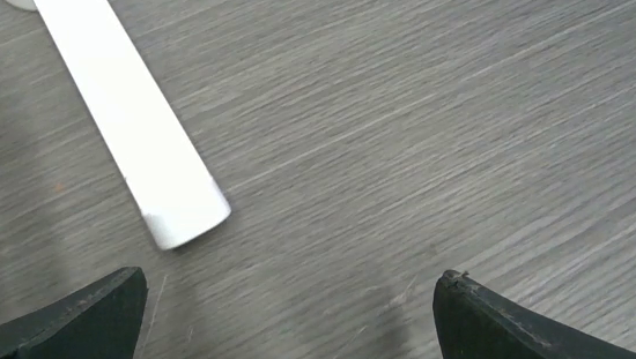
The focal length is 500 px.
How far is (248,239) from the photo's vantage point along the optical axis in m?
0.20

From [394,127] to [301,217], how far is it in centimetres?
5.8

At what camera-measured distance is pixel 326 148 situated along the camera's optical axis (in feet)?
0.71

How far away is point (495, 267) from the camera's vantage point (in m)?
0.19

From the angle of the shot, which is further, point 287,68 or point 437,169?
point 287,68

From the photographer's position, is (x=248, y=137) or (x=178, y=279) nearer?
(x=178, y=279)

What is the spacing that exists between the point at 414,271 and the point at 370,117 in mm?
72

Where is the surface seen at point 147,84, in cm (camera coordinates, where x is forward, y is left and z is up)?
(20.8, 7.1, 3.9)

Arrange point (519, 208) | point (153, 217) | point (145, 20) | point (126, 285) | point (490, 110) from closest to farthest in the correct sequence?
point (126, 285) < point (153, 217) < point (519, 208) < point (490, 110) < point (145, 20)

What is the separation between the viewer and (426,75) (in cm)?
23.3

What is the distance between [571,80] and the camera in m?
0.23

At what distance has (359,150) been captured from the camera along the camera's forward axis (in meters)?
0.21

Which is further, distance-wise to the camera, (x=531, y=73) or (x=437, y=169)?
(x=531, y=73)

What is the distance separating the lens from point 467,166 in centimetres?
21.1

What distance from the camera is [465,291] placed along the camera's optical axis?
0.407 ft

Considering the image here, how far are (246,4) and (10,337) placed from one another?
0.20m

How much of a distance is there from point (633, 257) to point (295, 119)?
0.14 metres

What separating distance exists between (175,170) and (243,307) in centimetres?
5.8

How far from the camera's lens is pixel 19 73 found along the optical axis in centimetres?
23.7

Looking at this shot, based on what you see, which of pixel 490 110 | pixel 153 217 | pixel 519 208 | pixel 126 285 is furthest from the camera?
pixel 490 110

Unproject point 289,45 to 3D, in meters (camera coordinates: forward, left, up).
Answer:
(0.242, 0.014, 0.063)

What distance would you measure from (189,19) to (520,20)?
160 mm

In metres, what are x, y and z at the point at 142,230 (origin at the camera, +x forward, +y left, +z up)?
(0.199, 0.071, -0.021)
